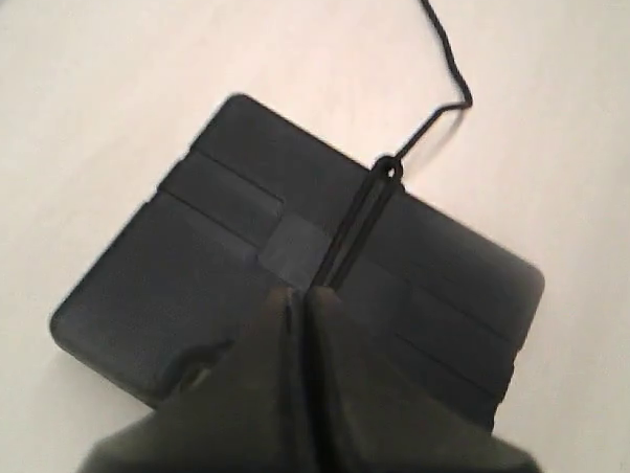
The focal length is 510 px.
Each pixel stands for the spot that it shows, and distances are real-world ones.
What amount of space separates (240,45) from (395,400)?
47.2cm

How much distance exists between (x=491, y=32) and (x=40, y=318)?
49.1 cm

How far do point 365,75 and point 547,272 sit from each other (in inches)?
9.47

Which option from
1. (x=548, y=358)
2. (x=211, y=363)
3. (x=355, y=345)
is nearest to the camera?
(x=355, y=345)

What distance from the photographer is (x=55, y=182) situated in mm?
417

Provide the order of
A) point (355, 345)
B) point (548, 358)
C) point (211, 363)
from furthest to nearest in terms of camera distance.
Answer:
point (548, 358)
point (211, 363)
point (355, 345)

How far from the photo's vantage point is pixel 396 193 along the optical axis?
1.222ft

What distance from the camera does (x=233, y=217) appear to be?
34.8 cm

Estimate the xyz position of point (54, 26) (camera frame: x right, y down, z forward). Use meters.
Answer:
(-0.242, -0.196, 0.473)

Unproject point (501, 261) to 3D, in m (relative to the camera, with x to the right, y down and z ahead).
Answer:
(0.131, 0.017, 0.366)

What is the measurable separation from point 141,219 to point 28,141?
16.2 cm

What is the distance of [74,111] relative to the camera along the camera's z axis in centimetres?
44.2

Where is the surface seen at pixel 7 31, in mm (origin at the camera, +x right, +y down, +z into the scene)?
(-282, -188, 465)

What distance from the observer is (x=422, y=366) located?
331mm

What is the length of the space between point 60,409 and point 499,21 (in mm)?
533

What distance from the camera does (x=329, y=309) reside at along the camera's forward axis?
105mm

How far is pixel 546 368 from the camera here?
40.6 cm

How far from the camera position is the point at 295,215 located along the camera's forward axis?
1.161ft

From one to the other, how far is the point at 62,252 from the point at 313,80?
10.41 inches

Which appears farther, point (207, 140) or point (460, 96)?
point (460, 96)

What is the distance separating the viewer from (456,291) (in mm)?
353

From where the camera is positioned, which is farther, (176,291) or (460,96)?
(460,96)
